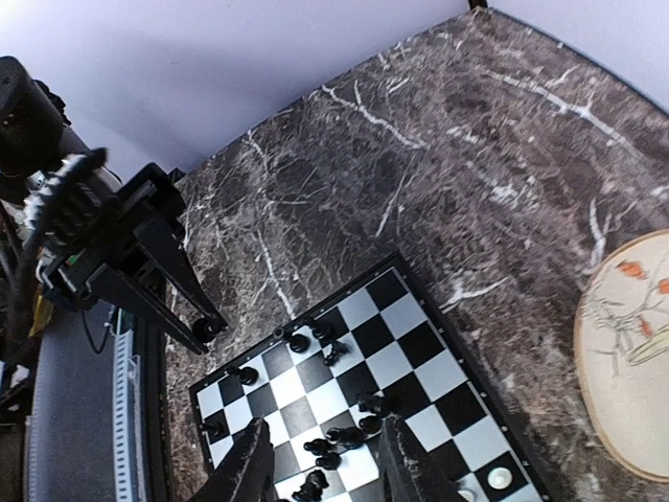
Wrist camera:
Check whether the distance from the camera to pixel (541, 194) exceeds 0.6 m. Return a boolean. False
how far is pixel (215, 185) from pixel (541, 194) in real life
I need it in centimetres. 49.8 cm
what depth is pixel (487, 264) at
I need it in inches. 12.0 in
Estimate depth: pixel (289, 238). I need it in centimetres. 44.1 cm
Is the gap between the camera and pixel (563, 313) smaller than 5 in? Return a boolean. False
